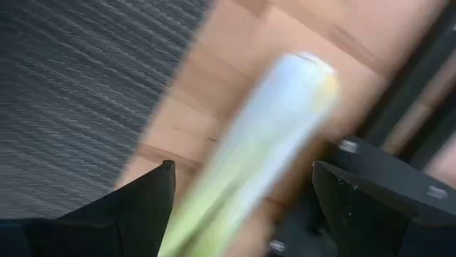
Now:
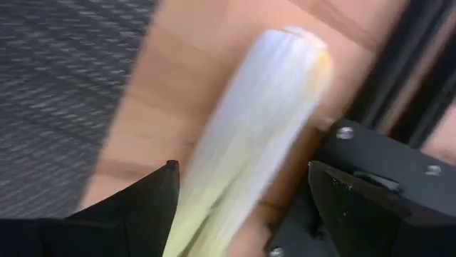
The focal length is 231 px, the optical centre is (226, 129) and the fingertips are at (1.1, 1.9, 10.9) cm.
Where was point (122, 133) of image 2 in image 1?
[161, 124]
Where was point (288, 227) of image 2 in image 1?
[291, 223]
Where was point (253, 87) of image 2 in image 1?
[268, 99]
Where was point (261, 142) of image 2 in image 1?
[271, 146]
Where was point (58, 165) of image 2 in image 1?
[108, 144]
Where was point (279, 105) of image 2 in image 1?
[289, 117]
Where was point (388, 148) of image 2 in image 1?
[392, 167]
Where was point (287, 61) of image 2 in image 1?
[298, 82]
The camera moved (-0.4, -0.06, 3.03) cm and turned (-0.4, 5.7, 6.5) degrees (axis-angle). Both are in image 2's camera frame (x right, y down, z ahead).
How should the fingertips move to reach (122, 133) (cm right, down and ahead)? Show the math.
Match in image 1: (161, 124)
Lens distortion: small
Without the rotation = (161, 124) rotated by (0.4, -5.7, -6.5) degrees = (135, 131)
Parallax in x = 135 - 122 = 13 px
Pixels from centre = 135 - 226 = -91 px
Depth = (focal length × move right - pixels from centre × move ahead) / parallax = (231 × (-0.4) - (-91) × 3.03) / 13 = (-92.4 - (-275.73)) / 13 = 183.33 / 13 = 14.1 cm
Right of the camera = (x - centre x) × depth / focal length = (122 - 226) × 14.1 / 231 = -6.3 cm
Down from the camera = (y - centre y) × depth / focal length = (133 - 129) × 14.1 / 231 = 0.2 cm
From the fingertips = (right, down, depth) - fingertips = (-6.3, 0.2, 14.1) - (1.1, 1.9, 10.9) = (-7.4, -1.7, 3.2) cm
Between the fingers? no
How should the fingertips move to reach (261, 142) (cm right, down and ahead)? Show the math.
Match in image 1: (271, 146)
Lens distortion: small
Without the rotation = (271, 146) rotated by (0.4, -5.7, -6.5) degrees = (249, 140)
Parallax in x = 249 - 261 = -12 px
Pixels from centre = 249 - 226 = 23 px
Depth = (focal length × move right - pixels from centre × move ahead) / parallax = (231 × (-0.4) - 23 × 3.03) / (-12) = (-92.4 - 69.69) / (-12) = -162.09 / (-12) = 13.5 cm
Right of the camera = (x - centre x) × depth / focal length = (261 - 226) × 13.5 / 231 = 2.0 cm
Down from the camera = (y - centre y) × depth / focal length = (142 - 129) × 13.5 / 231 = 0.8 cm
From the fingertips = (right, down, depth) - fingertips = (2.0, 0.8, 13.5) - (1.1, 1.9, 10.9) = (0.9, -1.1, 2.6) cm
Between the fingers? no
